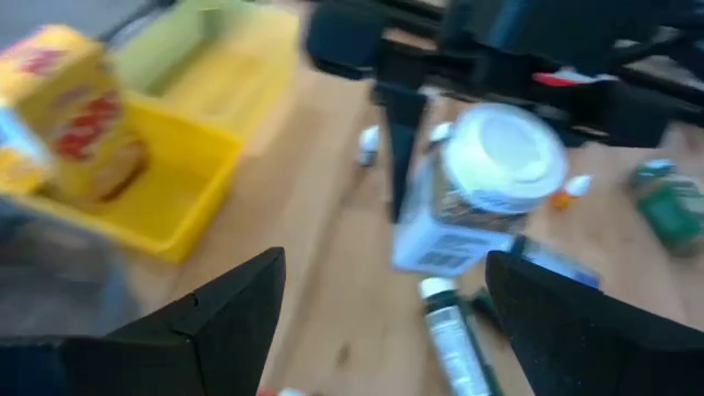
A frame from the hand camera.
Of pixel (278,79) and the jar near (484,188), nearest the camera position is the jar near (484,188).
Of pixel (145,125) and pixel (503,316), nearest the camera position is pixel (503,316).
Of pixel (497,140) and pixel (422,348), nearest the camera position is pixel (497,140).
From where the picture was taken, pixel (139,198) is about 0.310 metres away.
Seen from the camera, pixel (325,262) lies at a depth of 0.311 metres.
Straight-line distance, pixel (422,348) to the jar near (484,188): 0.198 metres.
